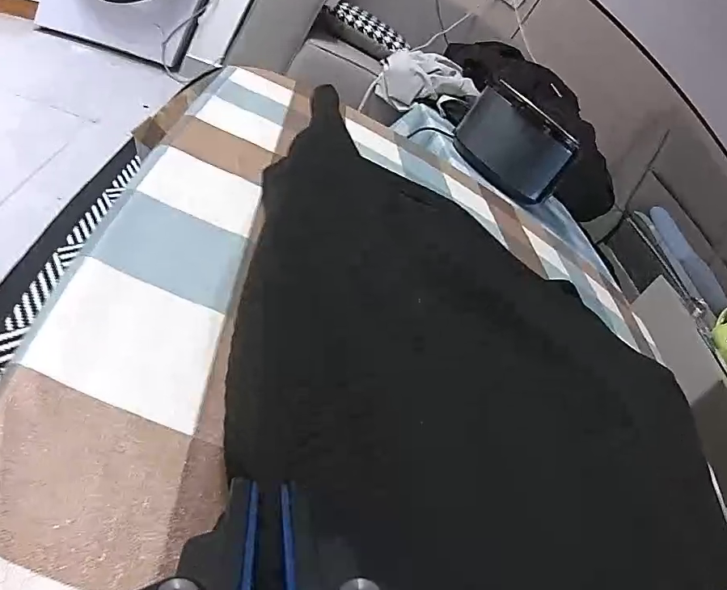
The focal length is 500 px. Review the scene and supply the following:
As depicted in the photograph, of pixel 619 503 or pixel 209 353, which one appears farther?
pixel 619 503

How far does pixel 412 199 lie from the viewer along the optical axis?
15.04 inches

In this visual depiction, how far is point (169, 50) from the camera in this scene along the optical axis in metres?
1.75

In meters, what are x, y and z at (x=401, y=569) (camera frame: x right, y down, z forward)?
(0.017, 0.094, 0.156)

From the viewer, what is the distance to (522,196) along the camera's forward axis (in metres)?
1.14

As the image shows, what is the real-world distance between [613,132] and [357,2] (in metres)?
1.61

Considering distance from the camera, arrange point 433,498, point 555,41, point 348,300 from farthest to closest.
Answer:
point 555,41 → point 348,300 → point 433,498

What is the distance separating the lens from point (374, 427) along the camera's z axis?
19.4 cm

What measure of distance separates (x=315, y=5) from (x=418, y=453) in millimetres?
1611

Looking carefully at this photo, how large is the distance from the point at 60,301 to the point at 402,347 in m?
0.16

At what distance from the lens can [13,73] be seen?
1263 millimetres

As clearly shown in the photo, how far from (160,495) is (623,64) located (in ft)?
10.24

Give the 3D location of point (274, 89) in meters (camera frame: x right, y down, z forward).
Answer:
(-0.093, -0.244, 0.547)

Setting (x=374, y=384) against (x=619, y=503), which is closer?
(x=374, y=384)

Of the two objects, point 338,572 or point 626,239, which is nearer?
point 338,572

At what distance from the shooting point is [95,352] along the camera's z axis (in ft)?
0.59

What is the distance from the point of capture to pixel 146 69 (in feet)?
5.69

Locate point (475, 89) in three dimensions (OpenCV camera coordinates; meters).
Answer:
(0.412, -0.720, 1.623)

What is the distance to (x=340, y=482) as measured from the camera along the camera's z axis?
0.17 meters

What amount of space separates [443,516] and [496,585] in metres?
0.04

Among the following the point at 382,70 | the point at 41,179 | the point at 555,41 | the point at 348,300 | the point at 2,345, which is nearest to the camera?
the point at 348,300

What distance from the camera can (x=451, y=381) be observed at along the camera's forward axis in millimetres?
247

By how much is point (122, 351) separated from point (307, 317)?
8.1 cm
